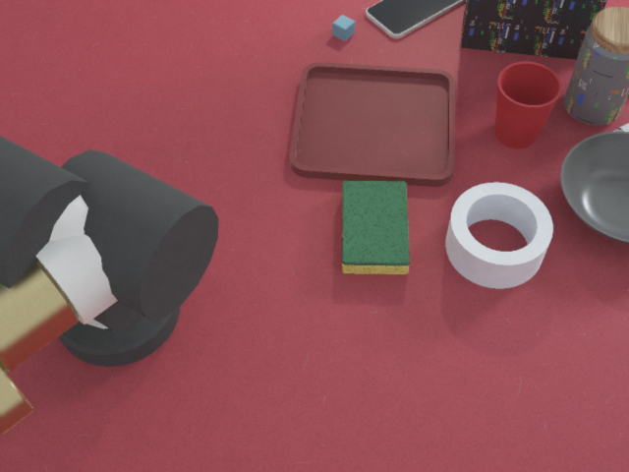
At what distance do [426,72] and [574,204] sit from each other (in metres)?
0.264

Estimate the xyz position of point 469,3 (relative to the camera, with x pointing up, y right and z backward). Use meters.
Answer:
(0.295, 0.196, -1.036)

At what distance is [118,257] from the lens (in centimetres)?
61.0

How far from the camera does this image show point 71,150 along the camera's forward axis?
3.303 ft

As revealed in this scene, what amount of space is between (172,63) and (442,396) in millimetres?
573

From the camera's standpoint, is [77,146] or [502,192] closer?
[502,192]

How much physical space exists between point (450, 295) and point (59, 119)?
53.8 cm

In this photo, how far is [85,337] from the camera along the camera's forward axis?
32.37 inches

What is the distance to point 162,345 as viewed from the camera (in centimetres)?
85.5

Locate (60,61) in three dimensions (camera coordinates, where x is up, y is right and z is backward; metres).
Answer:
(0.234, -0.341, -1.095)

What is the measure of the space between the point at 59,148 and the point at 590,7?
679 millimetres

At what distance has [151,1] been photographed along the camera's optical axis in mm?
1161

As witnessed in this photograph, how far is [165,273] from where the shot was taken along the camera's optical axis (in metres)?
0.632

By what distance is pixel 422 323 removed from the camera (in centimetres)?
86.6

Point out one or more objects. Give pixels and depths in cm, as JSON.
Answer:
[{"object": "tray", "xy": [374, 124], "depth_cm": 102.1}, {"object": "cube", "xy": [343, 28], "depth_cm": 109.3}]

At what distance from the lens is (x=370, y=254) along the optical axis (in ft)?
2.910

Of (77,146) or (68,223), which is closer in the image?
(68,223)
